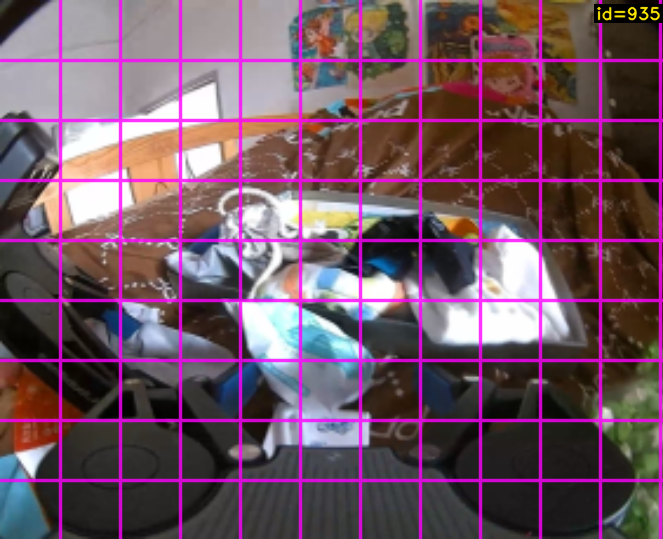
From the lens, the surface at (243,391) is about twelve centimetres away.
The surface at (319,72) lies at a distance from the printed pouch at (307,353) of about one hundred twenty-three centimetres.
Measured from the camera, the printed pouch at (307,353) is fifteen centimetres away.
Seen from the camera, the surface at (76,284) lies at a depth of fifteen centimetres.
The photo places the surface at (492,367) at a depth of seventeen centimetres.
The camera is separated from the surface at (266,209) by twenty-two centimetres.
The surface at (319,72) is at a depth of one hundred centimetres.
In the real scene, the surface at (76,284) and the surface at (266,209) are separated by fifteen centimetres, point to point.
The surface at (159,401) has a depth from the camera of seven centimetres.
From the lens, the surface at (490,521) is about three centimetres away.
